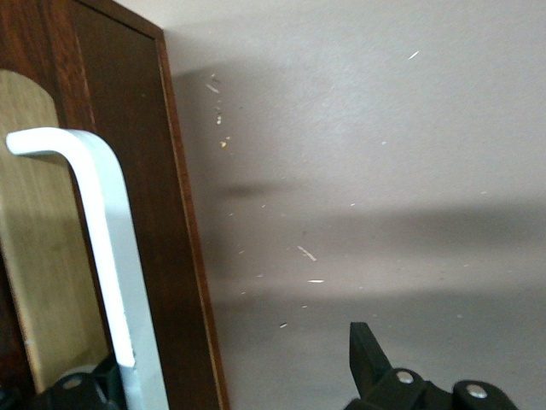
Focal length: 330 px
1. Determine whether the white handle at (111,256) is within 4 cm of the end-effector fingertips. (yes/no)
No
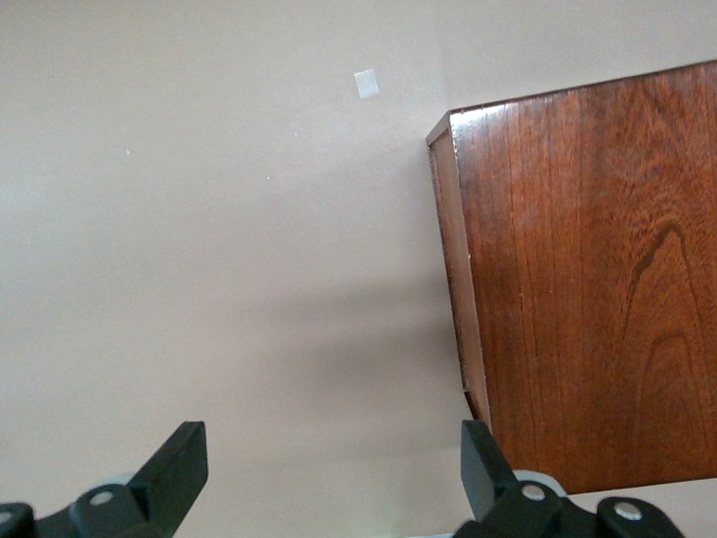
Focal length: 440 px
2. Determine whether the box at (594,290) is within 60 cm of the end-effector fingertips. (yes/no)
Yes
